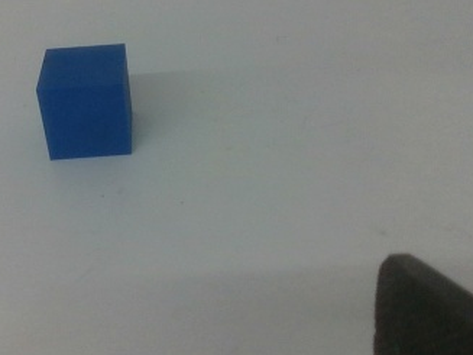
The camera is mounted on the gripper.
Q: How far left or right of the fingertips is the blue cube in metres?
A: left: 0.05
